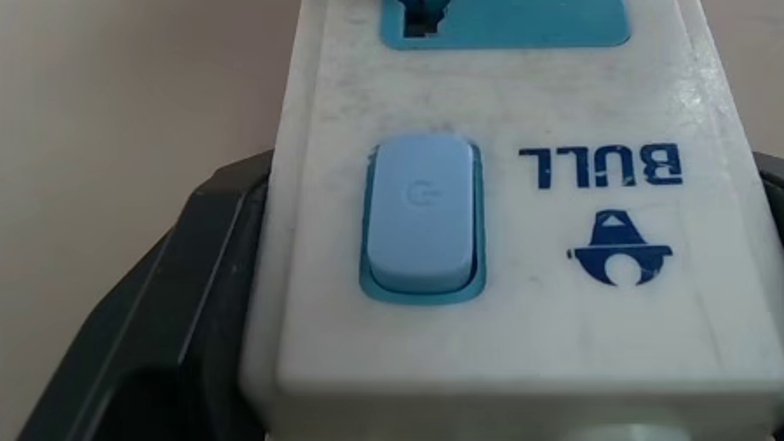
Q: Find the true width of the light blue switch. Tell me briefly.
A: From the image, the width of the light blue switch is estimated at 0.4 inches.
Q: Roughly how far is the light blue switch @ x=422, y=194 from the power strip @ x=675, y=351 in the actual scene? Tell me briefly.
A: Between the light blue switch @ x=422, y=194 and the power strip @ x=675, y=351, the distance is 1.1 inches.
